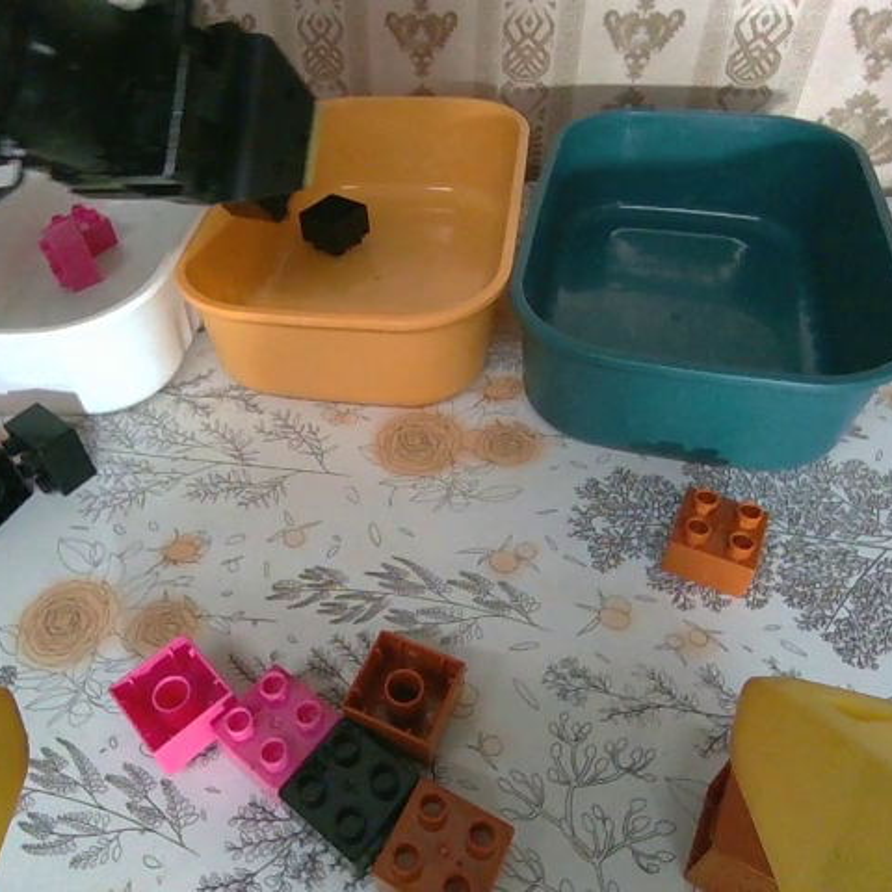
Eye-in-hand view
(1) If a photographer sorted just the magenta lego at pixel x=77, y=246 and the orange lego at pixel x=714, y=539 into near and far layers, would the orange lego at pixel x=714, y=539 go in the background or the foreground?
Solution: the foreground
(2) After the wrist spins the camera half a turn around its viewing axis, where would the orange lego at pixel x=714, y=539 be relative to the magenta lego at pixel x=77, y=246: right or left?
Solution: left
(3) Measuring distance in pixels from the image's bottom edge, which of the orange lego at pixel x=714, y=539 or the magenta lego at pixel x=77, y=246 is closer?
Solution: the orange lego
(4) Which is horizontally closer to the image's right edge, the orange lego at pixel x=714, y=539 or the magenta lego at pixel x=77, y=246?
Solution: the orange lego
(5) With equal real widths, which would appear wider in the image: the magenta lego at pixel x=77, y=246 or the orange lego at pixel x=714, y=539?
Solution: the orange lego
